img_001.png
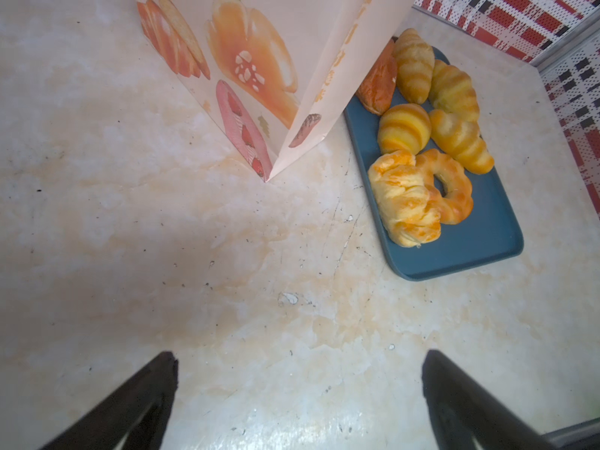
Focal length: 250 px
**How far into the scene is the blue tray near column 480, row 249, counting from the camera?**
around 37.0 cm

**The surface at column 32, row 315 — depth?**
around 18.7 cm

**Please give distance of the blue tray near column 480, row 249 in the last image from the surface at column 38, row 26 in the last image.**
around 57.8 cm

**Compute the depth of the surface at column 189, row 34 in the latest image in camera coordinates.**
around 21.9 cm

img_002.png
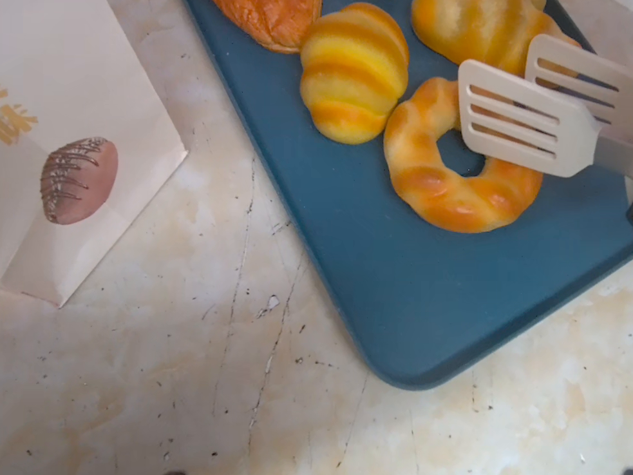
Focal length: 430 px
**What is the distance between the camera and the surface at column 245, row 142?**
around 29.9 cm

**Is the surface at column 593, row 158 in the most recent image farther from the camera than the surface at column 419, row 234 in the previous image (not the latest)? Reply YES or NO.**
NO

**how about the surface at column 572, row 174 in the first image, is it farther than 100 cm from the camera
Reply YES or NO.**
NO

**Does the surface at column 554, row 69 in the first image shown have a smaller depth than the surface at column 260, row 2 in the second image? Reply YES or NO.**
NO

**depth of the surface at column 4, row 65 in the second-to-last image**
around 22.7 cm

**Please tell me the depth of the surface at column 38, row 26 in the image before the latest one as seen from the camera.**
around 24.7 cm

